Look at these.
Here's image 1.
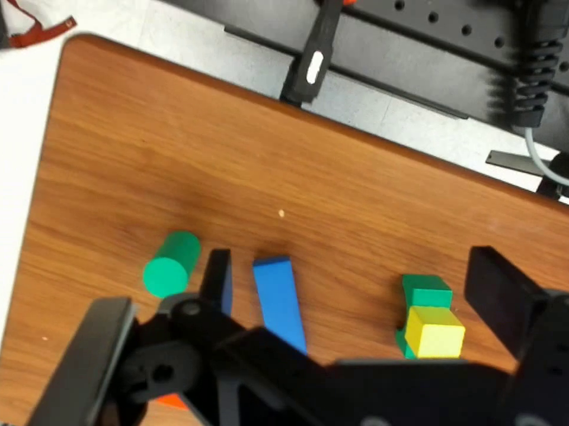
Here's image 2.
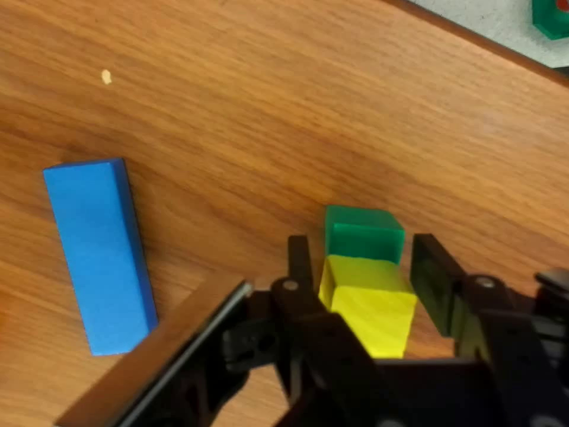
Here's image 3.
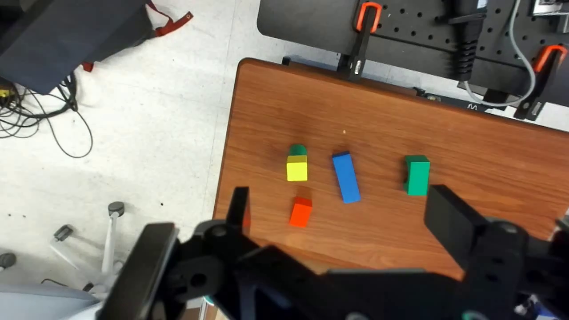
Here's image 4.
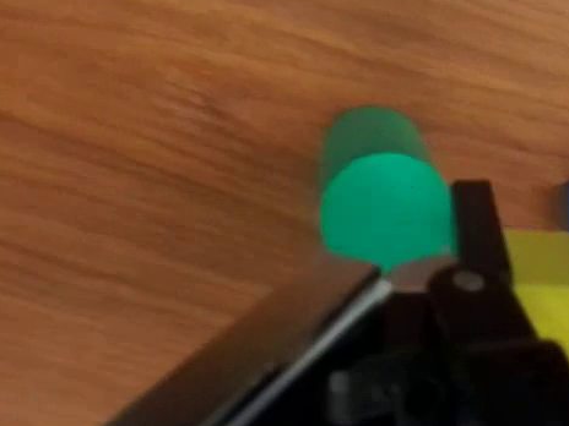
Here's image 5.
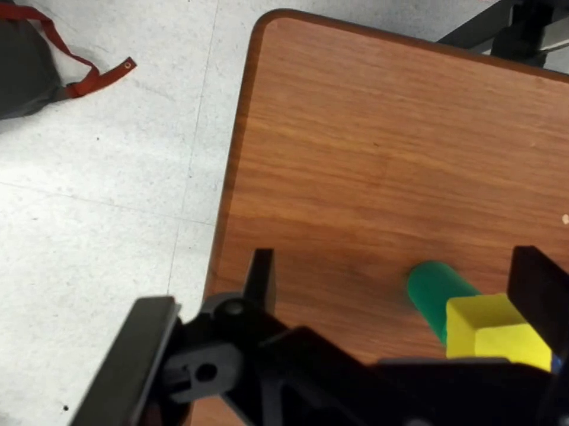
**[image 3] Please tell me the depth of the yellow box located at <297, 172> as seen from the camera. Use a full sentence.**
From where the picture was taken, the yellow box located at <297, 172> is about 46.6 cm away.

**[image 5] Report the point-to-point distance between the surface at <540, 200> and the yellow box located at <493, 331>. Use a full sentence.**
The actual distance between the surface at <540, 200> and the yellow box located at <493, 331> is close to 13.0 cm.

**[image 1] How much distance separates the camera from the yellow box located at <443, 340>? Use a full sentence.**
From the lens, the yellow box located at <443, 340> is about 32.1 cm away.

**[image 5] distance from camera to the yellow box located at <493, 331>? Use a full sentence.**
Seen from the camera, the yellow box located at <493, 331> lies at a depth of 14.1 cm.

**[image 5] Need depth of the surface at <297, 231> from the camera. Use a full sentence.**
From where the picture was taken, the surface at <297, 231> is about 24.4 cm away.

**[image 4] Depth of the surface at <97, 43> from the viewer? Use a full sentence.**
The z-distance from the camera to the surface at <97, 43> is 25.4 cm.

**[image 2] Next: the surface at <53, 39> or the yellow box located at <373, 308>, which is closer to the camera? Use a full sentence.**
Depth-wise, of the surface at <53, 39> and the yellow box located at <373, 308>, the nearer is the yellow box located at <373, 308>.

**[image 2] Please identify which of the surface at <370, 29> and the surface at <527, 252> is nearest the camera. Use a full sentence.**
Of the surface at <527, 252> and the surface at <370, 29>, the one nearer the lens is the surface at <370, 29>.

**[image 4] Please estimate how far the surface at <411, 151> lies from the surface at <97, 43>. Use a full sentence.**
The distance separating the surface at <411, 151> and the surface at <97, 43> is roughly 9.7 cm.

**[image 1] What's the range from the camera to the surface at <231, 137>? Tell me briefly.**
The depth of the surface at <231, 137> is 32.8 cm.

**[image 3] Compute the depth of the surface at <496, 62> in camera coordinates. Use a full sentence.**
The camera is separated from the surface at <496, 62> by 48.3 cm.

